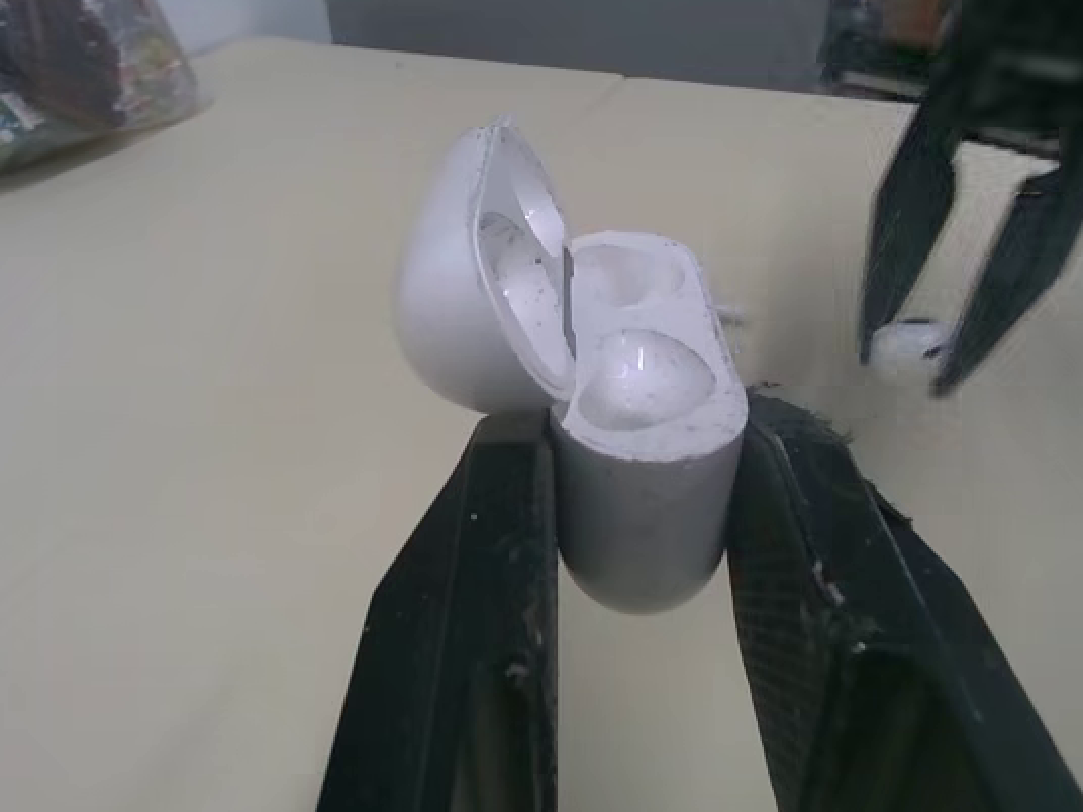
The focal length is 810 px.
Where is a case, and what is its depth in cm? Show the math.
Position in the image: (623, 427)
Opposite edges: (442, 168), (722, 531)
Size in the image = sqrt((722 - 442)^2 + (531 - 168)^2) = 458 px
Physical size: about 4.9 cm
Depth = focal length * physical size / size in the image = 810 * 4.9 / 458 = 8.7 cm
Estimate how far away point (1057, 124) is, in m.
0.160
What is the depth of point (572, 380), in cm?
8.4
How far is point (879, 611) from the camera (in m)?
0.060
